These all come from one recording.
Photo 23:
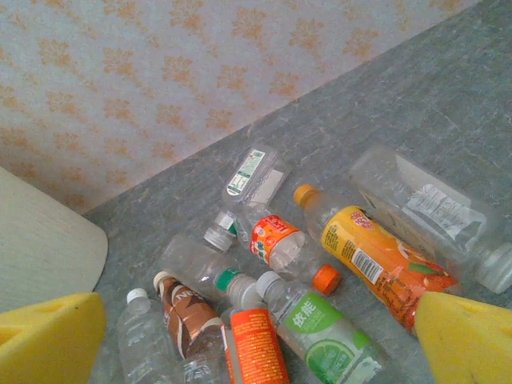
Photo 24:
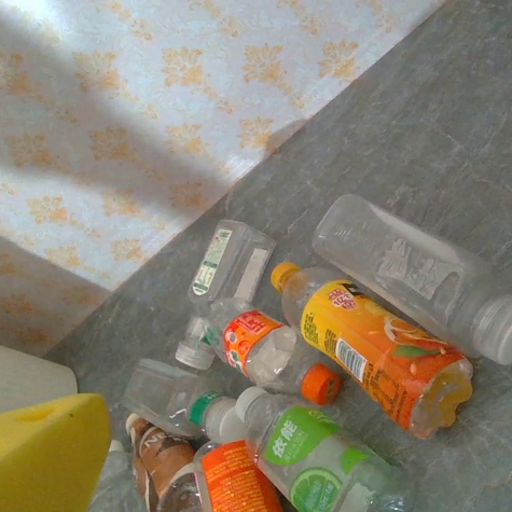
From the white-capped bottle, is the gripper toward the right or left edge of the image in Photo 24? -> left
